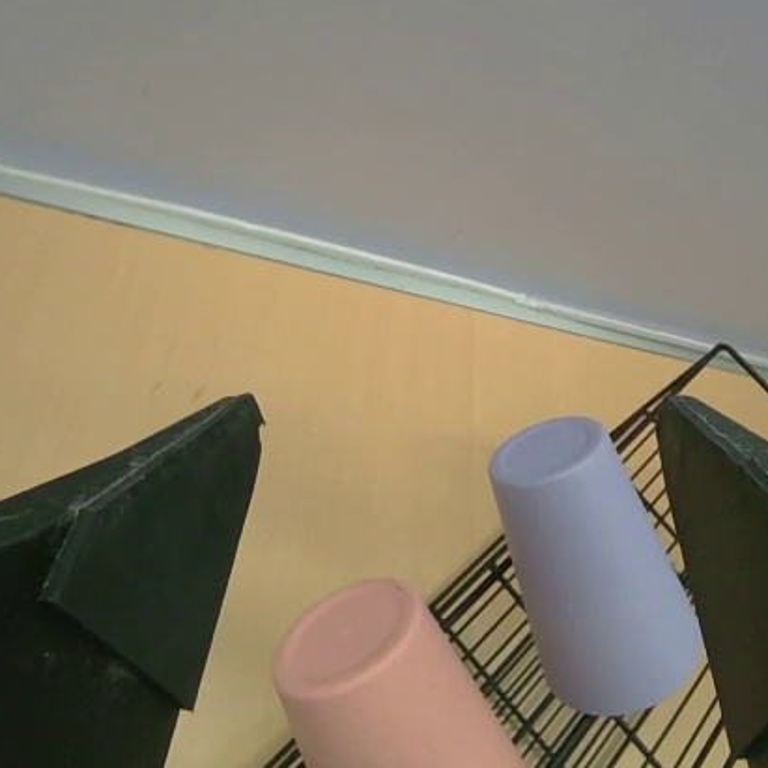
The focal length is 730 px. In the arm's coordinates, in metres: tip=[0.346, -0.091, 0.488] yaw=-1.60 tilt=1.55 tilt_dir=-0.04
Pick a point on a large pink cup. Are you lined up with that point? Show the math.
Large pink cup: pixel (376, 692)
Going straight down, the gripper lands at: (291, 631)
Error right in the picture ≈ 0.029 m
Error up in the picture ≈ -0.024 m
Picture right, in the arm's axes = (cos(yaw), sin(yaw)) = (cos(-1.60), sin(-1.60)) = (-0.029, -1.000)
Picture up, in the arm's axes = (-sin(yaw), cos(yaw)) = (1.000, -0.029)
Move = error right × picture right + error up × picture up = 0.029 × (-0.029, -1.000) + (-0.024) × (1.000, -0.029) = (-0.025, -0.028) m
Target = tip + move = (0.346, -0.091) + (-0.025, -0.028) = (0.321, -0.119) m
Distance to move = √((-0.025)² + (-0.028)²) = 0.038 m
Lined up (within 0.02 m)? 0.038 ≥ 0.02, so no
